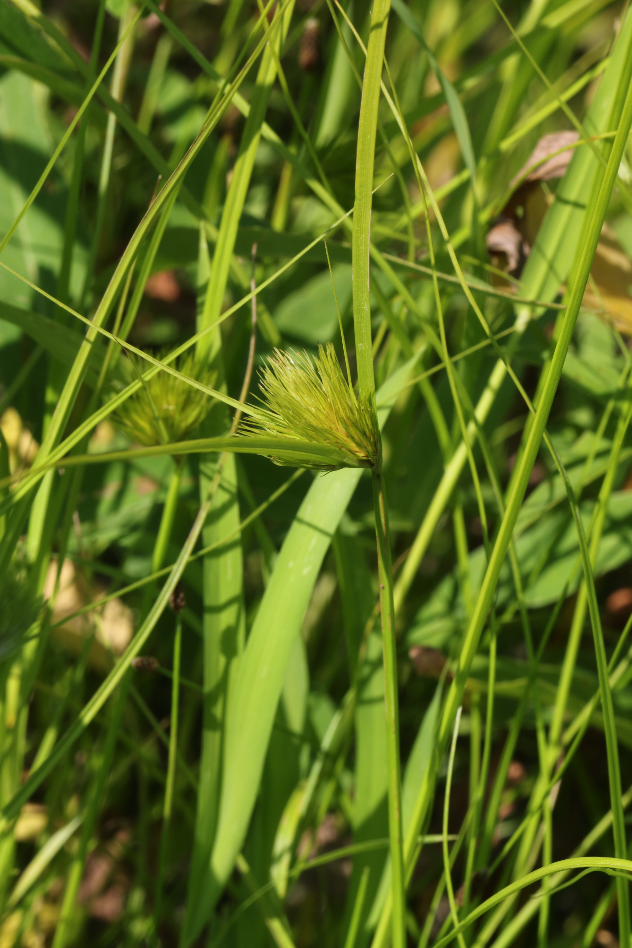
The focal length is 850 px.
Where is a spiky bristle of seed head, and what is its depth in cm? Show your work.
Position in the image: (315, 407)
Edge pixels: (262, 372), (379, 450)
Size in the image = √((379 − 262)² + (450 − 372)²) = 141 px
True size ≈ 1.8 cm
Depth = focal length × true size ÷ size in the image = 850 × 1.8 ÷ 141 = 10.9 cm
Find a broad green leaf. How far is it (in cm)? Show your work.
Position in the image: (276, 654)
Edge pixels: (208, 904), (408, 362)
Size in the image = √((408 − 208)² + (904 − 362)²) = 578 px
True size ≈ 10.7 cm
Depth = focal length × true size ÷ size in the image = 850 × 10.7 ÷ 578 = 15.7 cm
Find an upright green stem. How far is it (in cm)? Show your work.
Position in the image: (167, 518)
Edge pixels: (155, 572), (180, 458)
Size in the image = √((180 − 155)² + (572 − 458)²) = 117 px
True size ≈ 2.1 cm
Depth = focal length × true size ÷ size in the image = 850 × 2.1 ÷ 117 = 15.3 cm
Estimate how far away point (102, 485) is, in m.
0.207
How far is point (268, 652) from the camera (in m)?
0.155
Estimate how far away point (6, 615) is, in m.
0.148
